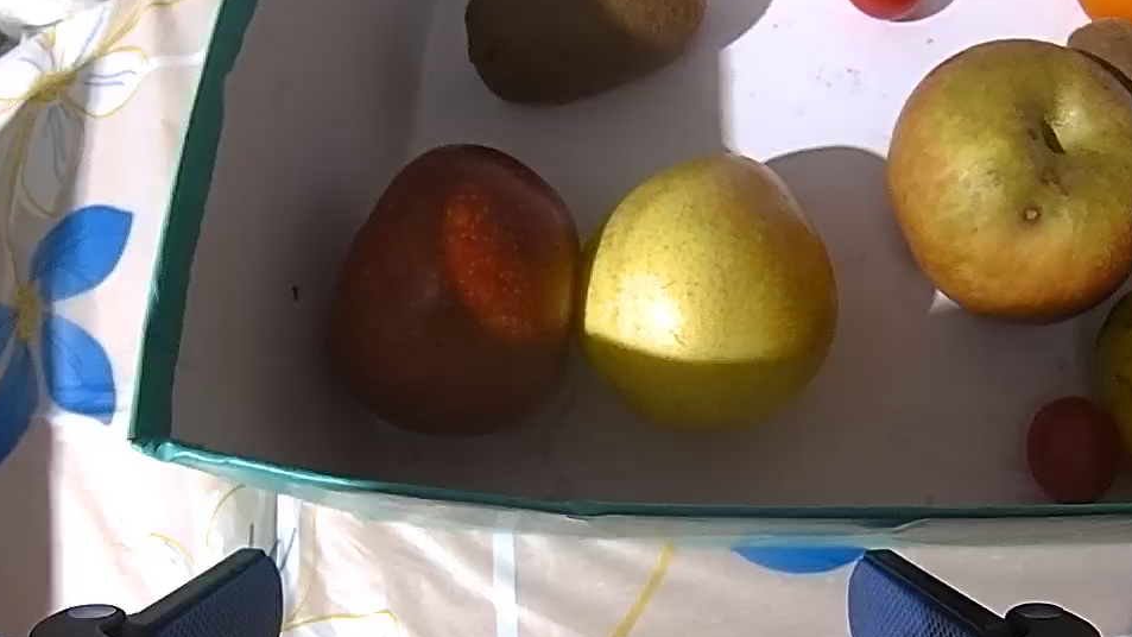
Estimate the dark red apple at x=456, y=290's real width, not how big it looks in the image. The width across the dark red apple at x=456, y=290 works out to 5.2 centimetres.
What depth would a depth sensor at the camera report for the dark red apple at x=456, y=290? The camera sees the dark red apple at x=456, y=290 at a depth of 18.6 centimetres.
